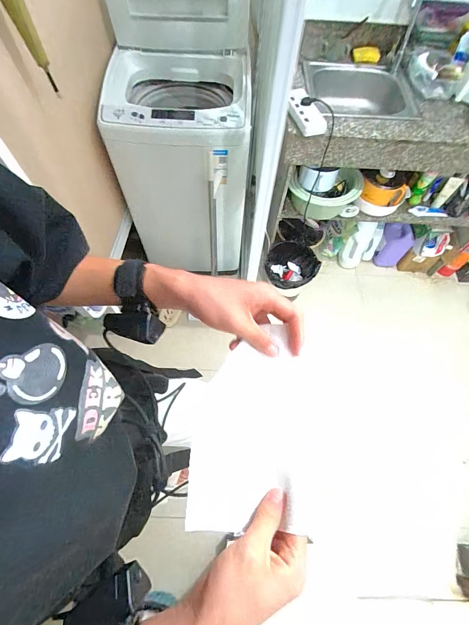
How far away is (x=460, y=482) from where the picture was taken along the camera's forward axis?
1.309 m

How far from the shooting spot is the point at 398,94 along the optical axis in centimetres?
128.0

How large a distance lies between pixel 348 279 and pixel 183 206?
1027mm

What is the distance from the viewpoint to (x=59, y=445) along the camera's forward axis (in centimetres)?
25.5

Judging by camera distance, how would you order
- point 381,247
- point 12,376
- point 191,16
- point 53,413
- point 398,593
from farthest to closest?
point 381,247
point 398,593
point 191,16
point 53,413
point 12,376

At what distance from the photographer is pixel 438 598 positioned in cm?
115.2

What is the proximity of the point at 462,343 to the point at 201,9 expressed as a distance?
6.092ft

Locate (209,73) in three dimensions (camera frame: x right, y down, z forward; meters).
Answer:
(-0.094, -0.891, 1.105)

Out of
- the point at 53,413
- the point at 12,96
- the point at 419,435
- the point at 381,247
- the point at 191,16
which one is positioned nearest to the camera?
the point at 53,413

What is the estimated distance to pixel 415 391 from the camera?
156.1 cm

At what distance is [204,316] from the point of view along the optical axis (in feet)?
1.024

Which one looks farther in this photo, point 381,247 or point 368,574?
point 381,247

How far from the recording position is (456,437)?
140.5 centimetres

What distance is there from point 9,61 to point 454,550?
6.970 feet

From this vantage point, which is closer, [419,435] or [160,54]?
[160,54]

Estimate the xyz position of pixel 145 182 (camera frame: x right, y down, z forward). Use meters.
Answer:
(-0.340, -0.494, 1.131)

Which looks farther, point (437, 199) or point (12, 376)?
point (437, 199)

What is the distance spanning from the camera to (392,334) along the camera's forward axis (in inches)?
66.80

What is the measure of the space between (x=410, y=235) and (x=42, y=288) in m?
1.726

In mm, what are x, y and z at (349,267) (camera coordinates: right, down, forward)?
(648, -254, 1679)

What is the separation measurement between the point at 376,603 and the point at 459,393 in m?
0.980

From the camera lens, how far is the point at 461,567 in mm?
1141

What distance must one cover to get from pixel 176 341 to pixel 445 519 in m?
1.422
